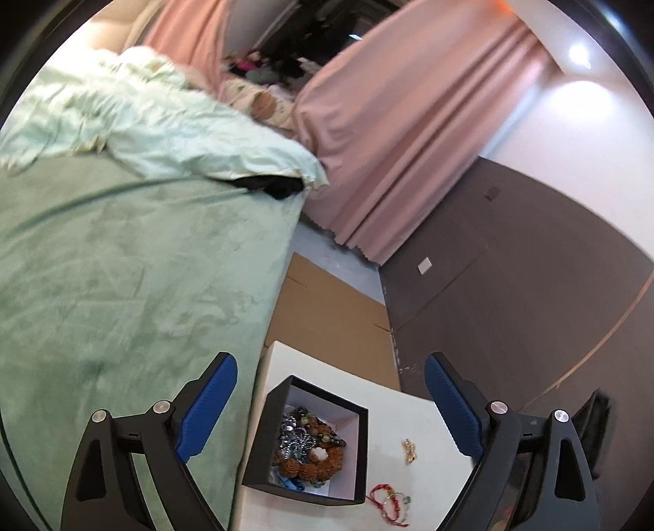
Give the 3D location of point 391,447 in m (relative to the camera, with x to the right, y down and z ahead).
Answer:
(0.091, 0.240, 0.305)

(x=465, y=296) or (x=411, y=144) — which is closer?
(x=465, y=296)

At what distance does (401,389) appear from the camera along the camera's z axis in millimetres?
1091

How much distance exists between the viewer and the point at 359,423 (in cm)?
25.1

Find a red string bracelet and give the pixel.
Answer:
(388,500)

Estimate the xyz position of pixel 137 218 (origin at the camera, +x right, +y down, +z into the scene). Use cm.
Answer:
(-30.1, -10.3, 30.3)

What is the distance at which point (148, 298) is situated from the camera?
0.243 metres

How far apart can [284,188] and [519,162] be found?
1363 mm

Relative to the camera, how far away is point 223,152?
501mm

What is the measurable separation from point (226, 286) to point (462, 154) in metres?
1.602

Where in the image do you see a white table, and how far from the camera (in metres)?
(433,425), 0.386 metres

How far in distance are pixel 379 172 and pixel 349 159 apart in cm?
20.4

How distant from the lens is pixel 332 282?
1.411m

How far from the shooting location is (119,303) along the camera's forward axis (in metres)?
0.211

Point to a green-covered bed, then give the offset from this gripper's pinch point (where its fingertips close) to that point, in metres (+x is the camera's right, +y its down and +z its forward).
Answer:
(123,285), offset (-0.245, -0.033, 0.096)

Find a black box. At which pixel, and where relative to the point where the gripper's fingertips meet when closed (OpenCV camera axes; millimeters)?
(311, 441), offset (-18, 125, 89)

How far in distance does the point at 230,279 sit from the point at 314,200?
1320 millimetres

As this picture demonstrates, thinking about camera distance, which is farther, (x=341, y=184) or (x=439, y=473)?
(x=341, y=184)

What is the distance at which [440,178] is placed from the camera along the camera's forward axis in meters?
1.398

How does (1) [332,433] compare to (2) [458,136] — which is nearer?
(1) [332,433]

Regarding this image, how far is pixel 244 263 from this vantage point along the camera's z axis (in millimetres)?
405
